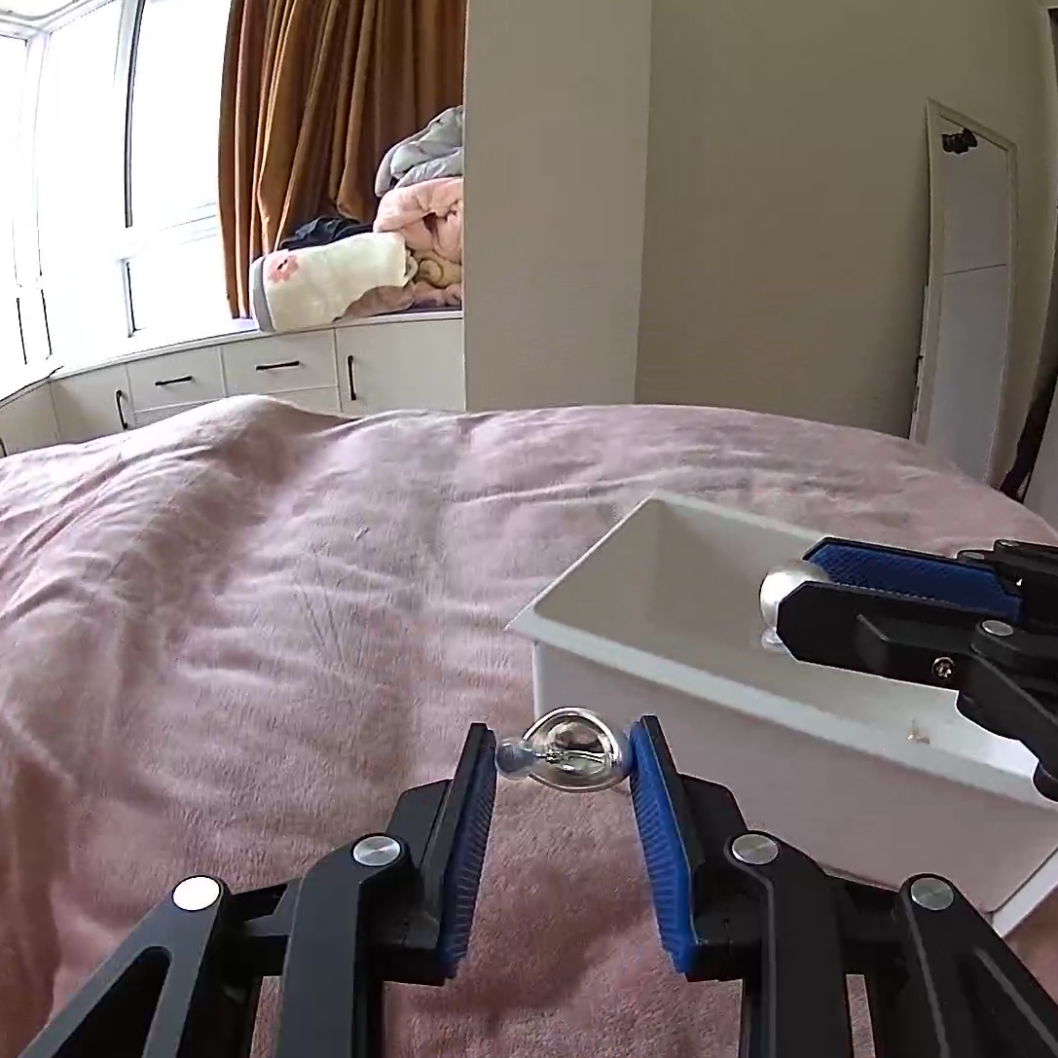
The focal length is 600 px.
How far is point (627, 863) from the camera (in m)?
0.262
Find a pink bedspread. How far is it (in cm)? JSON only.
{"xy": [158, 600], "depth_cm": 36.8}
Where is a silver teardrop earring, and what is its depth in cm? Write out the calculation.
Position in the image: (570, 752)
Edges: (564, 709), (564, 791)
Span in pixels = 791 - 709 = 82 px
Actual span ≈ 1.8 cm
Depth = focal length · actual span / span in pixels = 600 · 1.8 / 82 = 13.2 cm
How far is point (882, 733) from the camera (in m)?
0.206
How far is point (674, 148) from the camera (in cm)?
105.1
